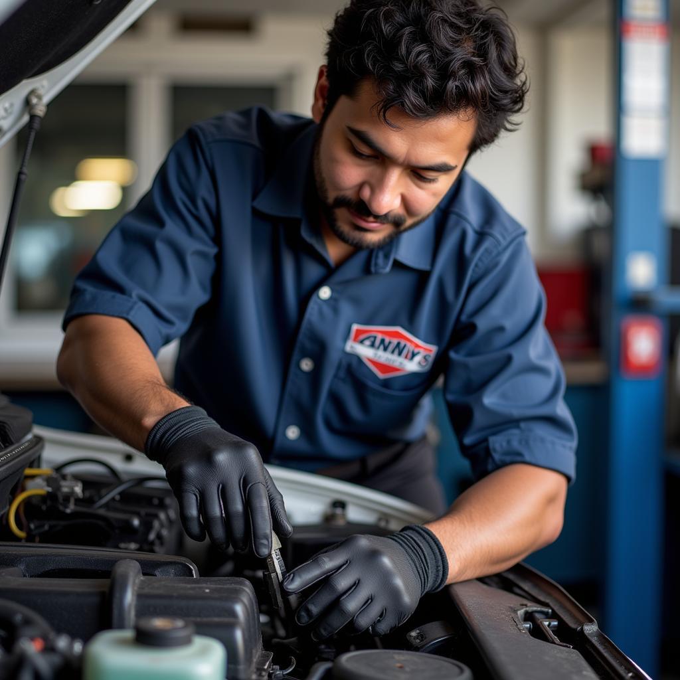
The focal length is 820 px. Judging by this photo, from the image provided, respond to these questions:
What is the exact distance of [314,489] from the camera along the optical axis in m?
1.21

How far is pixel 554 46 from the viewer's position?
15.0ft

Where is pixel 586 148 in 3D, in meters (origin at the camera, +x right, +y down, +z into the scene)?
(1.27, -0.98, 4.21)

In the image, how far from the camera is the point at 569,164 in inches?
182

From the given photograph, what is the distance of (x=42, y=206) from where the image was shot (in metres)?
4.27

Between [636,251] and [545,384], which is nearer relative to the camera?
[545,384]

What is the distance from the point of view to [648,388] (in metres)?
2.66

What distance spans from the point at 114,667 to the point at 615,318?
233cm

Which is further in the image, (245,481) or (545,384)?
(545,384)

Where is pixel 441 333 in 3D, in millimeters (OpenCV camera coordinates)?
(170, -12, 1380)

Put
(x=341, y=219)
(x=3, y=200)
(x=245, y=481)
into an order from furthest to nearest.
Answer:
(x=3, y=200) > (x=341, y=219) > (x=245, y=481)

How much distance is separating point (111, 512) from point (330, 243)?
0.59m

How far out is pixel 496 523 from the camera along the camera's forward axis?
43.6 inches

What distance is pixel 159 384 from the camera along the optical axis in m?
1.10

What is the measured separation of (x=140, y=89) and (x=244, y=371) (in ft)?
10.8

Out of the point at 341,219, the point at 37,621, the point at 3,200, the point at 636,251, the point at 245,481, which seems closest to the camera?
the point at 37,621

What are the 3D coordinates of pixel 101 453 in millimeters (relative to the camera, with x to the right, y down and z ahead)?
(-376, 179, 1296)

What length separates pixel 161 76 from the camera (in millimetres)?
4250

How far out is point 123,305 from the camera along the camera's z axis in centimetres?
123

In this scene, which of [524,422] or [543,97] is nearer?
[524,422]

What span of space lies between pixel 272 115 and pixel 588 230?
3168mm

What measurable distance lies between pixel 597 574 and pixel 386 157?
234 cm

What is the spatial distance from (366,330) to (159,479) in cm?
42
